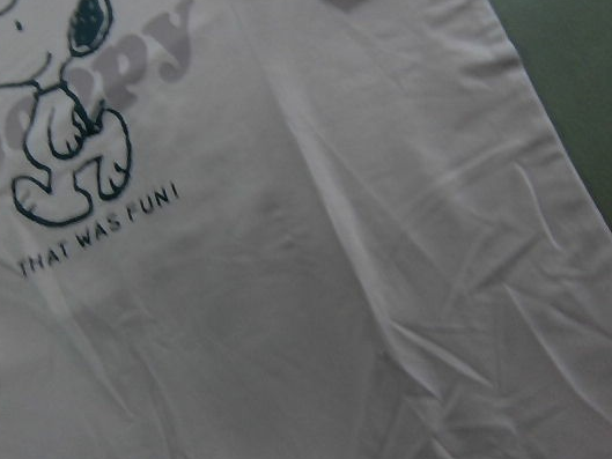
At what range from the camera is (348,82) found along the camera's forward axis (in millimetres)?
276

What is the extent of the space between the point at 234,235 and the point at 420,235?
0.317ft

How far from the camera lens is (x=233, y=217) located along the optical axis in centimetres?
28.5

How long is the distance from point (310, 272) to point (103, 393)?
134 mm

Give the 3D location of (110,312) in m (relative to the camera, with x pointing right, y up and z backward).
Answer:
(-0.109, -0.046, -0.298)

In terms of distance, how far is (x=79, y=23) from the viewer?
0.33 m

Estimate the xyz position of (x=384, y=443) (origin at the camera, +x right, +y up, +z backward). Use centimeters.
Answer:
(3.7, -10.0, -25.3)

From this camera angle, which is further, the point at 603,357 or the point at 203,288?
the point at 203,288

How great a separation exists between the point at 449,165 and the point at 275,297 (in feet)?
0.35

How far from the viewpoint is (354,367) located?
260 millimetres

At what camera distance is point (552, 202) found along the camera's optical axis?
24.5 cm

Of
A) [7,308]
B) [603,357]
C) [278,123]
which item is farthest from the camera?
[7,308]

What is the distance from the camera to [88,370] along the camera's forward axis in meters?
0.30

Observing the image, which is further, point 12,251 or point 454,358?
point 12,251

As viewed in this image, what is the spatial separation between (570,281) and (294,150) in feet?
0.48

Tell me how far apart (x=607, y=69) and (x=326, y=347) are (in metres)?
0.18

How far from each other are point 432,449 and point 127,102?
24.6 cm

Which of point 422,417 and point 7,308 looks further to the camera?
point 7,308

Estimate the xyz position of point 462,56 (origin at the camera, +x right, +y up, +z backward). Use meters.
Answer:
(0.077, 0.085, -0.262)

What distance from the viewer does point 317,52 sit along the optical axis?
0.28 metres

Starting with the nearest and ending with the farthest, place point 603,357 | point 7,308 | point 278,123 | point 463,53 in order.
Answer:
1. point 603,357
2. point 463,53
3. point 278,123
4. point 7,308

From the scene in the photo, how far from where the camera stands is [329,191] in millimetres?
273

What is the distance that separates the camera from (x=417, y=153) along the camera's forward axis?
0.26m
